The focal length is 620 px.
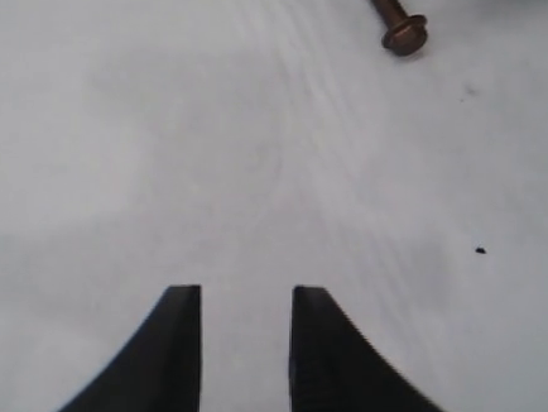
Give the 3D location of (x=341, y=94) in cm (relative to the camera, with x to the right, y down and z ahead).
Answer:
(3.1, -5.1, 28.5)

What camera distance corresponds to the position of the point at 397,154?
0.915 feet

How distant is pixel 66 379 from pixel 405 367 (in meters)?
0.130

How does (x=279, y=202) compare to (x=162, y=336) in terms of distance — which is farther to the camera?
(x=279, y=202)

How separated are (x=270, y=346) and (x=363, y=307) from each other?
0.134 feet

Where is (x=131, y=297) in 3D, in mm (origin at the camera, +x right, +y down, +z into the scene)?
(-57, 36, 248)

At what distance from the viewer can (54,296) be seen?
24.5cm

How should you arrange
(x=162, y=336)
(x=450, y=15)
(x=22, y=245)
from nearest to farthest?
(x=162, y=336) → (x=22, y=245) → (x=450, y=15)

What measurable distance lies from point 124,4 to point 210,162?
90 mm

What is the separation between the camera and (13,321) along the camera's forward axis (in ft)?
0.790

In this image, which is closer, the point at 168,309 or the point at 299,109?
the point at 168,309

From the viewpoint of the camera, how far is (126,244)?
0.254 m

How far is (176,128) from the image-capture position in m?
0.272

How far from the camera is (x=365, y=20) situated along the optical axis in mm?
298

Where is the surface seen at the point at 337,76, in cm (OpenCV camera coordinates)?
(3.0, -6.0, 28.8)

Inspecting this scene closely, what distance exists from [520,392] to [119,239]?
0.169 metres

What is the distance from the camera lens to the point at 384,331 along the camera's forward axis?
0.256 meters

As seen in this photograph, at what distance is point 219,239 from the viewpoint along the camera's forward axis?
259 mm

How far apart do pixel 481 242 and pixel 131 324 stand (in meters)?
0.149

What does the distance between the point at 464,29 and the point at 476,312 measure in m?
0.135

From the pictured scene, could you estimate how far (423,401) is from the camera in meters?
0.082

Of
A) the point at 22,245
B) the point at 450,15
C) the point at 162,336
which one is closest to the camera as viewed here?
the point at 162,336

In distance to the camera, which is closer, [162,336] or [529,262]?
[162,336]
